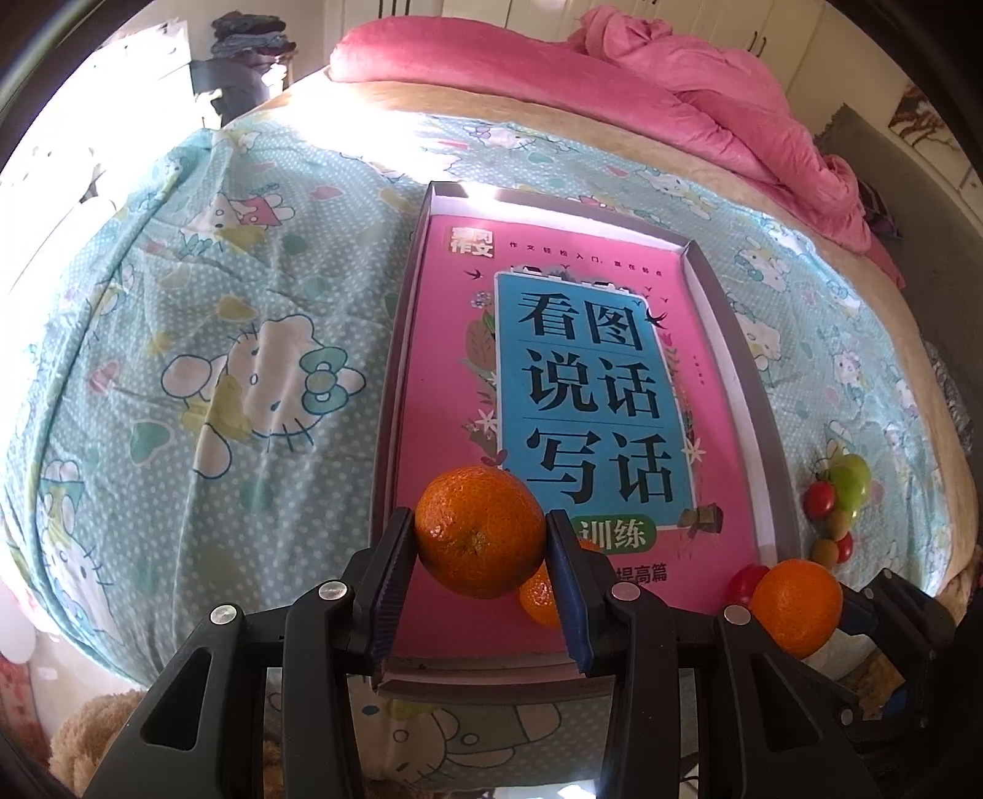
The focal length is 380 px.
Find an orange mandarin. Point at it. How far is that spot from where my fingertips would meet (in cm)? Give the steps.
Where the fingertips would meet: at (483, 520), depth ≈ 13.1 cm
Orange mandarin: at (480, 531), depth ≈ 10.0 cm
Forward = object depth − fingertip depth = 10.0 − 13.1 = -3.1 cm
Right of the fingertips ≈ -0.1 cm
Down from the fingertips ≈ -0.5 cm
Straight-line distance = √(forward² + right² + down²) = √((-3.1)² + (-0.1)² + (-0.5)²) = 3.1 cm
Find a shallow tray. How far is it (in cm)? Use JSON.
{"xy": [746, 393], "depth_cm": 21.1}
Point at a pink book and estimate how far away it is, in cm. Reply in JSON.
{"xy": [442, 369], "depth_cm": 19.7}
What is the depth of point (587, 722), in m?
0.138
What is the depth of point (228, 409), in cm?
16.5
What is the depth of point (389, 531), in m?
0.100
